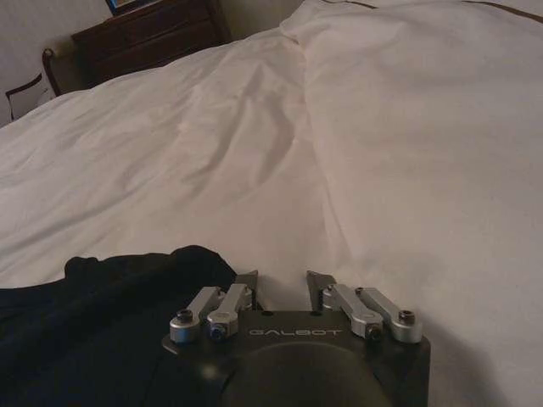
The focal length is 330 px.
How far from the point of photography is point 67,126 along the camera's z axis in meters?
0.82

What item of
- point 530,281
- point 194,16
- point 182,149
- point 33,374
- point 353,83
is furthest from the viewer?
point 194,16

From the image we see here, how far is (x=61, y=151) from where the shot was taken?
27.30 inches

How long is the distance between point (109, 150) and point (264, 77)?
31.8 cm

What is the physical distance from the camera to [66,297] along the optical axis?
0.29 metres

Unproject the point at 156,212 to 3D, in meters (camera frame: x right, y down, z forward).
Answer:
(-0.125, 0.007, 0.373)

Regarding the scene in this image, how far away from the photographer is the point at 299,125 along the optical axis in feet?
1.57

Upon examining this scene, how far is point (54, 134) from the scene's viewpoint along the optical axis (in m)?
0.79

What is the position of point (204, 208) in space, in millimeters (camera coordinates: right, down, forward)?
(-64, 2, 339)

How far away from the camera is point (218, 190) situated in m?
0.36

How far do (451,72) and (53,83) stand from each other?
10.179 feet

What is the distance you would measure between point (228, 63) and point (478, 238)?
831mm

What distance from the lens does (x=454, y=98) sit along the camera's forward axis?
19.9 centimetres

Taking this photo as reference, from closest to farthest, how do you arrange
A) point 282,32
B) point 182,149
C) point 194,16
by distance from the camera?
point 182,149 < point 282,32 < point 194,16

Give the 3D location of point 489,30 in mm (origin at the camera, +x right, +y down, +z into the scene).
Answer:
(152, -120, 225)

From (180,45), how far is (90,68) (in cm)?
80.8

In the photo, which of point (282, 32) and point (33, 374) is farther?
point (282, 32)

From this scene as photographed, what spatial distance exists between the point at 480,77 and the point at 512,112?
43 mm

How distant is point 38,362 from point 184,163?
11.25 inches

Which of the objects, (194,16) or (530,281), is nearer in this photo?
(530,281)

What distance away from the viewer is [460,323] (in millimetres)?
133

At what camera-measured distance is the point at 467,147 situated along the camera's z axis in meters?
0.17

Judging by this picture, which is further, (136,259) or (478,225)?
(136,259)
